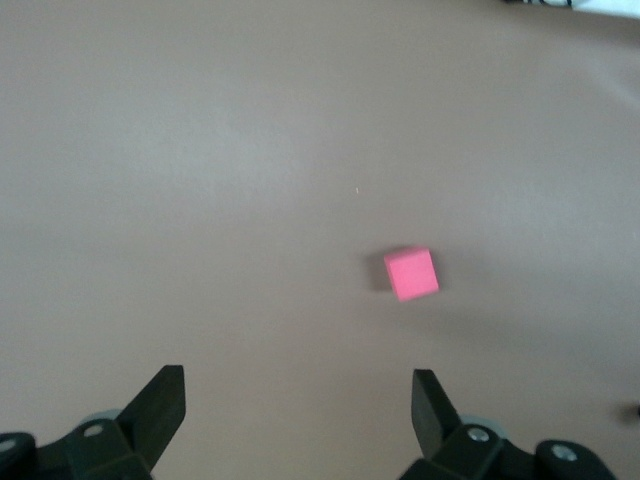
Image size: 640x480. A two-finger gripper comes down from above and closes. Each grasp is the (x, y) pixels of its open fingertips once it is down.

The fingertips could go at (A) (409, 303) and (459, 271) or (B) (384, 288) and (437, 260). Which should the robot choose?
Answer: B

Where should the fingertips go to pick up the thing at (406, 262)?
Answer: [[382, 278], [435, 264]]

